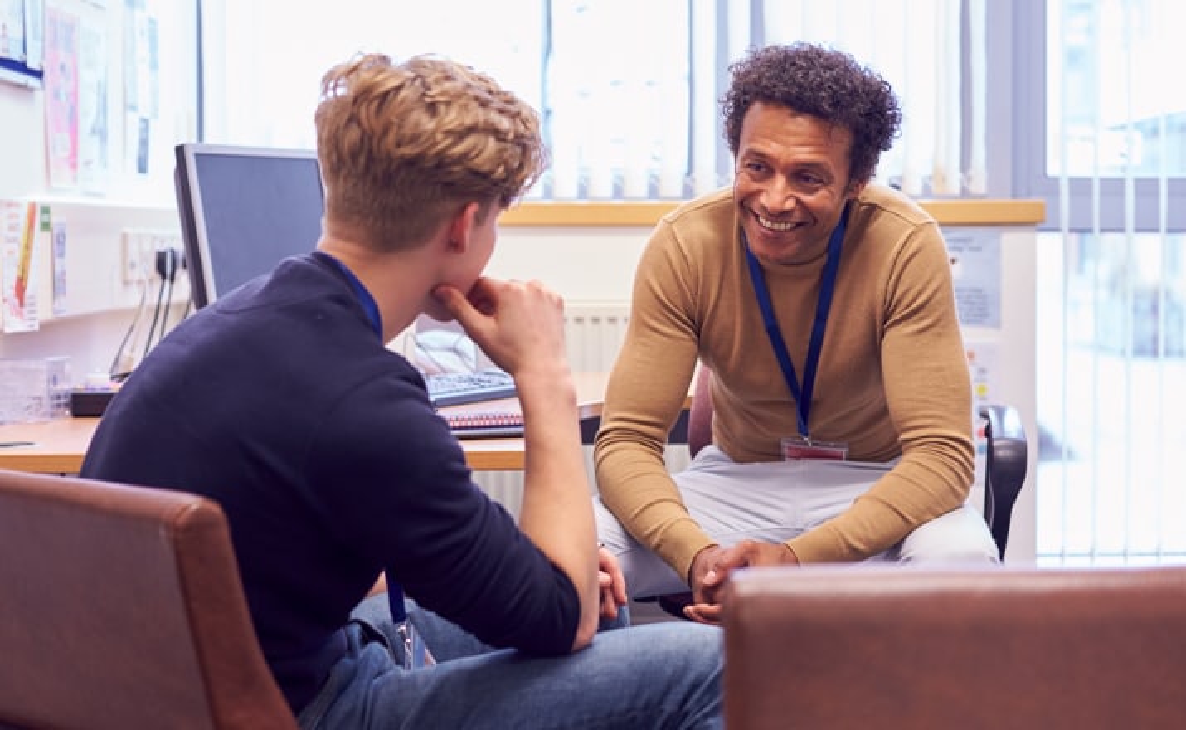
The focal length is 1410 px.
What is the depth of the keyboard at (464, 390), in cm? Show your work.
Endpoints: (427, 392), (513, 384)
Actual size: about 15.3 cm
Size in the image = sqrt((513 - 427)^2 + (392 - 384)^2) = 86 px
Distance from the camera = focal length * actual size / size in the image = 1410 * 15.3 / 86 = 250.8 cm
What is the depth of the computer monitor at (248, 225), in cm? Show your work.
Endpoints: (200, 143), (200, 308)
Actual size: about 28.1 cm
Size in the image = 308 - 143 = 165 px
Distance from the camera = focal length * actual size / size in the image = 1410 * 28.1 / 165 = 240.1 cm
